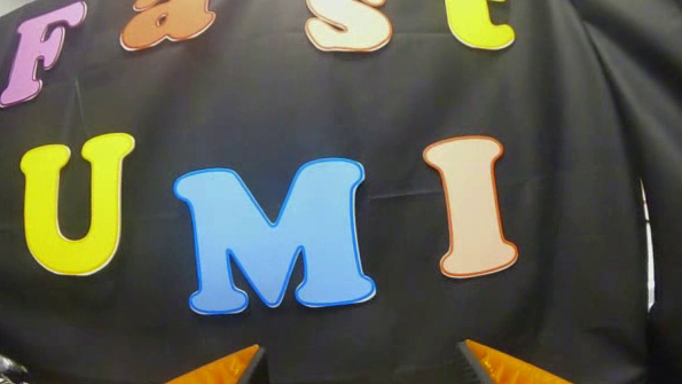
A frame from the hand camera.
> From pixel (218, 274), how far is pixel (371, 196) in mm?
327 mm
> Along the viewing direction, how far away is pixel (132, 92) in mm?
634 mm
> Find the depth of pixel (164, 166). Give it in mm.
642 mm
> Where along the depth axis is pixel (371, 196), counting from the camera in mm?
663 mm
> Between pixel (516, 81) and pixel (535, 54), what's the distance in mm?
110 mm
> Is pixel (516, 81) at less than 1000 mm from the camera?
yes
